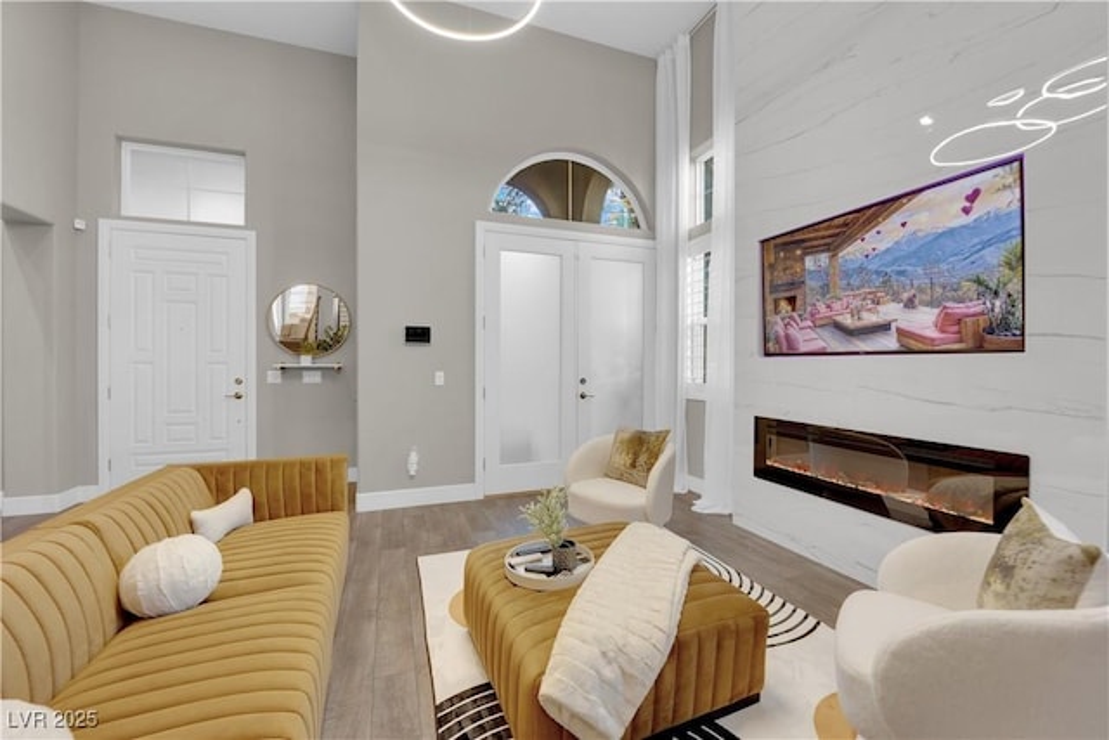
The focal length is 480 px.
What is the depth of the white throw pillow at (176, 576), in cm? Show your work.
Endpoints: (118, 576), (222, 576)
Real span ≈ 36.2 cm
Apparent span = 222 - 118 = 104 px
Distance = focal length · real span / apparent span = 480 · 36.2 / 104 = 167.1 cm
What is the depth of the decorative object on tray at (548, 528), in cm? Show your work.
Endpoints: (543, 491), (553, 572)
Real span ≈ 34.7 cm
Apparent span = √((553 - 543)² + (572 - 491)²) = 82 px
Distance = focal length · real span / apparent span = 480 · 34.7 / 82 = 203.1 cm
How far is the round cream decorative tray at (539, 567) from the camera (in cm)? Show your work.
Endpoints: (503, 563), (594, 563)
Real span ≈ 38.0 cm
Apparent span = 594 - 503 = 91 px
Distance = focal length · real span / apparent span = 480 · 38.0 / 91 = 200.4 cm
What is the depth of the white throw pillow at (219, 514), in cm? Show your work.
Endpoints: (192, 532), (253, 503)
Real span ≈ 34.5 cm
Apparent span = √((253 - 192)² + (532 - 503)²) = 68 px
Distance = focal length · real span / apparent span = 480 · 34.5 / 68 = 243.5 cm
